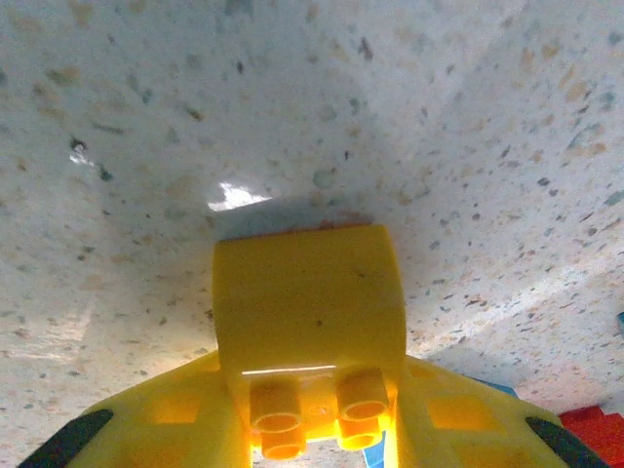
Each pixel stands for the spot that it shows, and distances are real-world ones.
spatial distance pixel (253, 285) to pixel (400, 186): 31 millimetres
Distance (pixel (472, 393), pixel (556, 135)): 49 millimetres
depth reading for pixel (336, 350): 62 millimetres
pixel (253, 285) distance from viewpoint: 62 millimetres
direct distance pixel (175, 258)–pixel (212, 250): 7 millimetres
